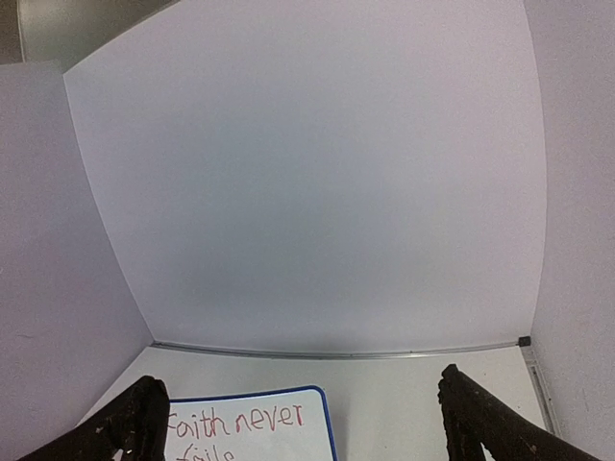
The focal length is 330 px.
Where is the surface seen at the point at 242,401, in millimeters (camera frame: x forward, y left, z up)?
(467, 90, -265)

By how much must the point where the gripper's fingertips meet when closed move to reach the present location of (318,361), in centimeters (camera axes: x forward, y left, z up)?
(69.0, -4.3, -27.1)

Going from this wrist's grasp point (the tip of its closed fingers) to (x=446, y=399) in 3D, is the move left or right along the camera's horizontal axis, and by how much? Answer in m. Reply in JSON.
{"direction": "right", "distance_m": 0.047}

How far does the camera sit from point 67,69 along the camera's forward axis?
72.2 centimetres

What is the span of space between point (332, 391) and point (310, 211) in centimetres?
40.0

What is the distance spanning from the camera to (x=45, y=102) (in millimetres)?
684

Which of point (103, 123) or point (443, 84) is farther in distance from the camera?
point (103, 123)

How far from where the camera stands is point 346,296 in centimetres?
73.7

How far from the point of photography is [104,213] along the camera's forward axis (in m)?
0.871

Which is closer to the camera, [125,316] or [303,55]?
[303,55]

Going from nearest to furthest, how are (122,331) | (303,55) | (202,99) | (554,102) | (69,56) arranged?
(554,102) < (303,55) < (202,99) < (69,56) < (122,331)

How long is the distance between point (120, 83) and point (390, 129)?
25.45 inches

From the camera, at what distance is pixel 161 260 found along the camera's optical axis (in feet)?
2.856

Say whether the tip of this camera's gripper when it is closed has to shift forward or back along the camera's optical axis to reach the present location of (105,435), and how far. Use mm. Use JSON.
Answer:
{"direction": "back", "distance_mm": 34}

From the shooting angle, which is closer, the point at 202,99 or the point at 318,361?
the point at 202,99

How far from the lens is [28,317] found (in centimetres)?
61.4

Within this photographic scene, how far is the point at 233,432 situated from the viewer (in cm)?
45.8

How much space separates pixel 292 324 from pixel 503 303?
1.673 ft

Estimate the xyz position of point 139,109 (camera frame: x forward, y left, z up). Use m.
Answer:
(0.696, 0.386, 0.294)

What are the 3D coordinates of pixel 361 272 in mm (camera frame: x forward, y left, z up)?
(699, -132, -86)

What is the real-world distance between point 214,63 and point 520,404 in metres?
0.920

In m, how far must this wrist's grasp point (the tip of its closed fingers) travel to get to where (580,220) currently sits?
0.549

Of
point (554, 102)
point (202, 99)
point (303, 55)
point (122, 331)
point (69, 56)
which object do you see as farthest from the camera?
point (122, 331)

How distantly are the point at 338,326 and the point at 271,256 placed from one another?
0.234 m

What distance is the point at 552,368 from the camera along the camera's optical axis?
1.624 ft

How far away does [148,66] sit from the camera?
644mm

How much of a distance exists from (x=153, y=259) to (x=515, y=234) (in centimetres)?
90.6
